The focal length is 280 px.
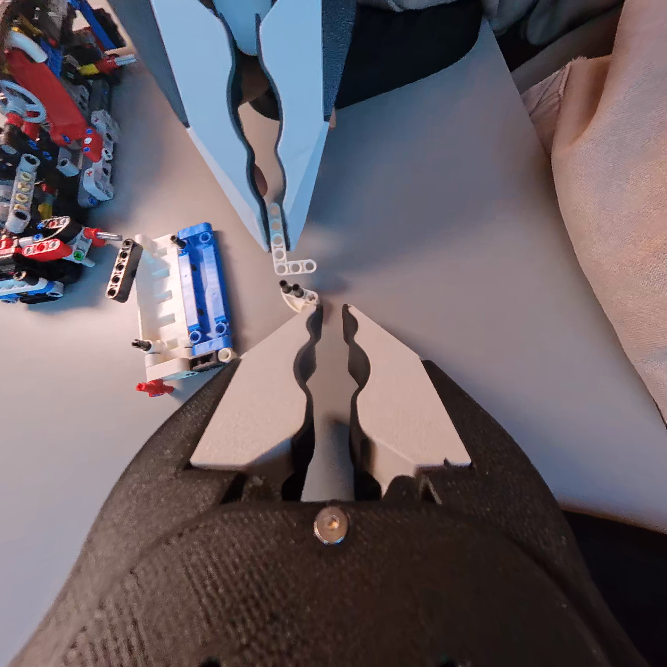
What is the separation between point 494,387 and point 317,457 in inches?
3.99

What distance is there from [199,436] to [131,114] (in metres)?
0.288

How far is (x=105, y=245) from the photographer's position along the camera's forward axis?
0.197 m

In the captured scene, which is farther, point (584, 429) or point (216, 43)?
point (584, 429)

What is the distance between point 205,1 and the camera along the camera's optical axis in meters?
0.116

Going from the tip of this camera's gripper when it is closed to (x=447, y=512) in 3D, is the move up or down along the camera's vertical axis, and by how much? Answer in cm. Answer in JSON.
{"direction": "down", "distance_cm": 4.8}

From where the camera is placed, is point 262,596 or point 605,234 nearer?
point 262,596

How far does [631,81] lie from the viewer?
0.133 metres

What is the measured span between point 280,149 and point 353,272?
74 mm

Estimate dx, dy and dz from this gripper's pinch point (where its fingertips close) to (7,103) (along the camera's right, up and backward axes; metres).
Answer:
(-0.196, 0.124, -0.016)

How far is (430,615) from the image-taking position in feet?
0.133

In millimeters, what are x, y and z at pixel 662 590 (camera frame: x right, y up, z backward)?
(124, -97, -106)

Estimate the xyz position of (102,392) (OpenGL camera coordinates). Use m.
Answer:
(-0.140, -0.036, -0.170)

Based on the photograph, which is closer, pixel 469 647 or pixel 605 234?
pixel 469 647

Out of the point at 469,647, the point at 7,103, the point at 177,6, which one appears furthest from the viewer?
the point at 7,103

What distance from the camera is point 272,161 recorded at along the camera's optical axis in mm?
202

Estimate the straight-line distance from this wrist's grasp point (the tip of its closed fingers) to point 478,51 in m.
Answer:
0.229

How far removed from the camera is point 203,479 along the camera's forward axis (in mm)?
61

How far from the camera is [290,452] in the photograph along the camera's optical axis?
0.225ft

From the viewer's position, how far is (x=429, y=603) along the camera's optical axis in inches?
1.64

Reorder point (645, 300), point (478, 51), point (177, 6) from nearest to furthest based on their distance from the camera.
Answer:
point (177, 6), point (645, 300), point (478, 51)

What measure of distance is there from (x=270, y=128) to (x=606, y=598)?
1.028 ft

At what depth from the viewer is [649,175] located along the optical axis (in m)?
0.128

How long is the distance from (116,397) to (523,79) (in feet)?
1.290

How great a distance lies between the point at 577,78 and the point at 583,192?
0.298ft

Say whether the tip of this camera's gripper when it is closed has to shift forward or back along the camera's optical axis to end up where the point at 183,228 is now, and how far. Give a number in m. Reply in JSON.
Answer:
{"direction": "forward", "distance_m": 0.042}

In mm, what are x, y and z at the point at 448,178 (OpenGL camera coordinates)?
(76, 102, -184)
